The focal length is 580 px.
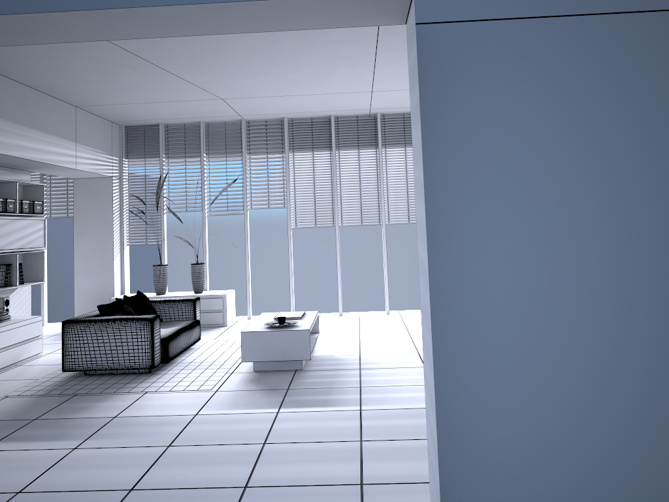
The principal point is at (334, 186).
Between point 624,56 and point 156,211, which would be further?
point 156,211

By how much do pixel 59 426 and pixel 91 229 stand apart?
4.94m

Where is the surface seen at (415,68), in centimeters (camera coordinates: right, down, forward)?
(32, -47, 230)

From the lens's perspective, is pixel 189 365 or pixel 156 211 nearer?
pixel 189 365

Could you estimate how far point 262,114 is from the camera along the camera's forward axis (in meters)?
8.62

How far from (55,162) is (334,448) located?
5.25 meters

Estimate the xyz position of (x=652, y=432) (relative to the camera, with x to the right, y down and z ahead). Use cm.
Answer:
(134, 103, 243)

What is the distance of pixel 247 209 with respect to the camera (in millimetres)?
8832

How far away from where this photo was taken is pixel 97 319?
547 cm

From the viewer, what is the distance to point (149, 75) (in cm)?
626

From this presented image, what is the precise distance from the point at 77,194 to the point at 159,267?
5.60 feet

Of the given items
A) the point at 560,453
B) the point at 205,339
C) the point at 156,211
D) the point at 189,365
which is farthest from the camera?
the point at 156,211

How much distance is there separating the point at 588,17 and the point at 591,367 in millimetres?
1524

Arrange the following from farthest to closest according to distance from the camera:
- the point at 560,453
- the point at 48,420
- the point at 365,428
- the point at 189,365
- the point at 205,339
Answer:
the point at 205,339, the point at 189,365, the point at 48,420, the point at 365,428, the point at 560,453

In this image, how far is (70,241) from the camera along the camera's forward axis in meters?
16.3

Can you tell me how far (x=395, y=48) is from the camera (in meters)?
5.67

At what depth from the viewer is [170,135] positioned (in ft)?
29.6

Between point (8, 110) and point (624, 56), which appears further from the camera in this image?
point (8, 110)

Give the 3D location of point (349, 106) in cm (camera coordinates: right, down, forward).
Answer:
(22, -116, 832)

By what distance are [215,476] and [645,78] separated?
2.94 meters

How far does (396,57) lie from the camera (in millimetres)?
5982

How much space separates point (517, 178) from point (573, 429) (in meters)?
1.09

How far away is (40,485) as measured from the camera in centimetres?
312
